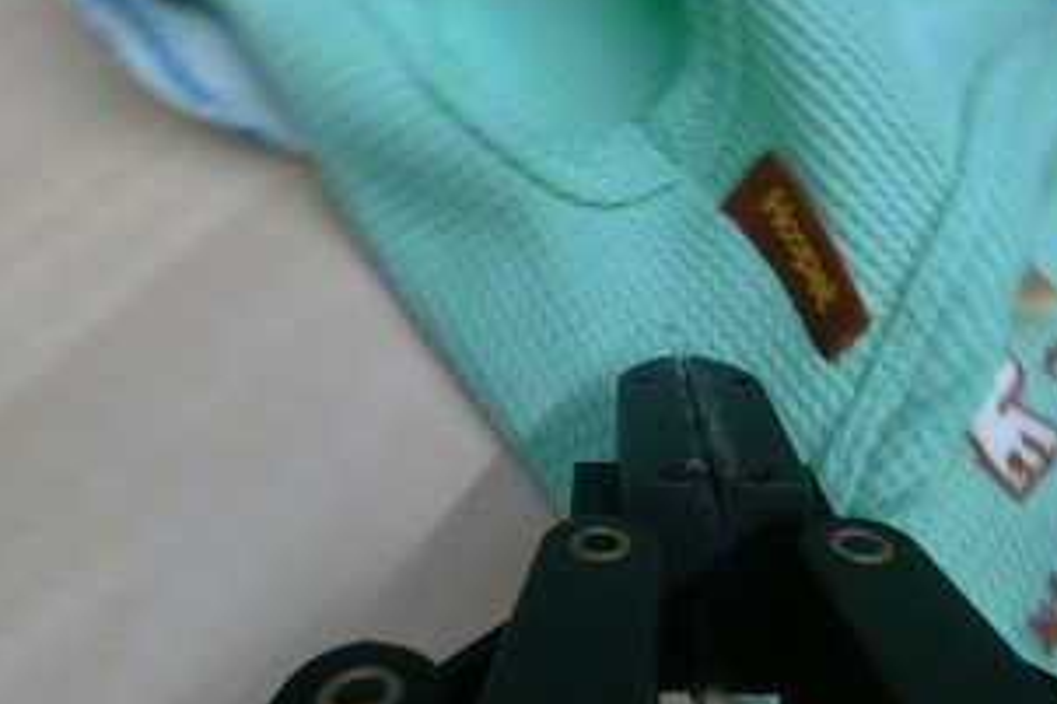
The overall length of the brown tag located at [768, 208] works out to 2.8 centimetres.
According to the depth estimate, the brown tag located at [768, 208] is 10.6 centimetres from the camera.
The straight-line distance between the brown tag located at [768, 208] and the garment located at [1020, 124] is 5.7 centimetres.
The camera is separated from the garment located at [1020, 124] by 13.0 centimetres.
